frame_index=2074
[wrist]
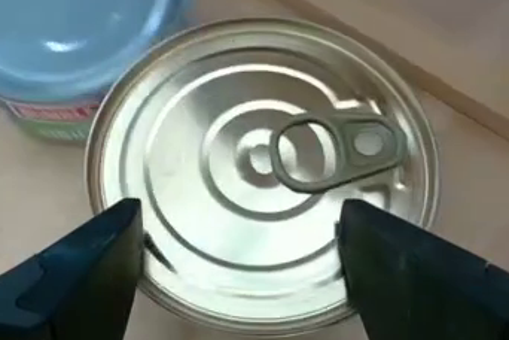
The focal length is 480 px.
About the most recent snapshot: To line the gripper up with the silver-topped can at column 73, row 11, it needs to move 49 mm to the left.
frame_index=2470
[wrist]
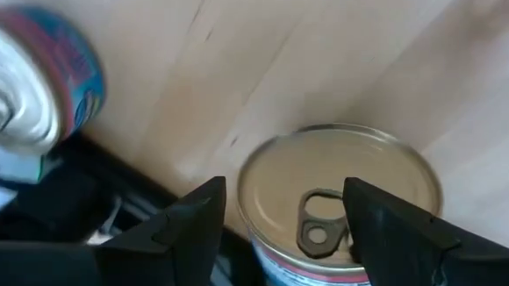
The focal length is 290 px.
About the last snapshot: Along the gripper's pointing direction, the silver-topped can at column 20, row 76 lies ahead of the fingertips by 50 mm.
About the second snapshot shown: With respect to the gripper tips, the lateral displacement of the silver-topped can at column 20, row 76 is 128 mm to the left.
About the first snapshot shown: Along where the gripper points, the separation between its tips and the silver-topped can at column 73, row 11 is 69 mm.
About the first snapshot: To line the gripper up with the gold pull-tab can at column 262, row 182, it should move 7 mm to the right and 8 mm up.
